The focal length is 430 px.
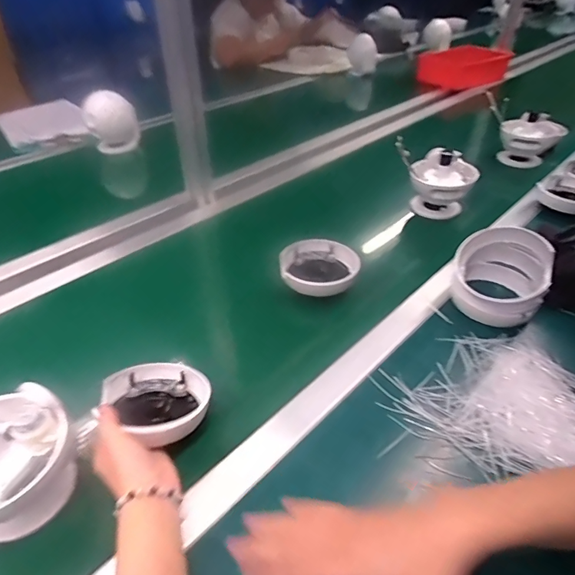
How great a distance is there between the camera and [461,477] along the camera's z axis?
418 mm

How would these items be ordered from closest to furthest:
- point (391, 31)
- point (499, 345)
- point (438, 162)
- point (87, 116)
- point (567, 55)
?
point (499, 345)
point (438, 162)
point (87, 116)
point (567, 55)
point (391, 31)

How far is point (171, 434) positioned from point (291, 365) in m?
0.835

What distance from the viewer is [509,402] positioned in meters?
0.473

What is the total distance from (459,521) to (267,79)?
67.05 inches

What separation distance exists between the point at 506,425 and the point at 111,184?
42.02 inches

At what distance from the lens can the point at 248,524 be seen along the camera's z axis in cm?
32.3

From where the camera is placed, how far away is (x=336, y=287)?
24.00 inches

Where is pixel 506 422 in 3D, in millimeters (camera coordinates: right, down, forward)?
(235, 145, 457)

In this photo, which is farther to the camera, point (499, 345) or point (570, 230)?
point (570, 230)

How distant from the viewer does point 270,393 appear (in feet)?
4.078

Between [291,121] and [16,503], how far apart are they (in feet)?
5.383

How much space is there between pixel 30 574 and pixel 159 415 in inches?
7.70

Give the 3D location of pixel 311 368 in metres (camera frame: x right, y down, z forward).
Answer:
(0.069, 0.236, 1.236)

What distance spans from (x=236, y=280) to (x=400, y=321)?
1.982ft

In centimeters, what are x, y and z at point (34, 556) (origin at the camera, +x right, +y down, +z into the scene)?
(-26.4, 28.0, 43.6)

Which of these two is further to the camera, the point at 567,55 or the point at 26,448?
the point at 567,55

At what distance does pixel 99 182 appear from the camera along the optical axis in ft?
3.698

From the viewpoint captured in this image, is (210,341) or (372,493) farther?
(210,341)

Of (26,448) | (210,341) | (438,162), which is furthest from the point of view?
(210,341)

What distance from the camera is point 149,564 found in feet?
1.019

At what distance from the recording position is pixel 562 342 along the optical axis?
595mm

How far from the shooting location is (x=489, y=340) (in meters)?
0.561
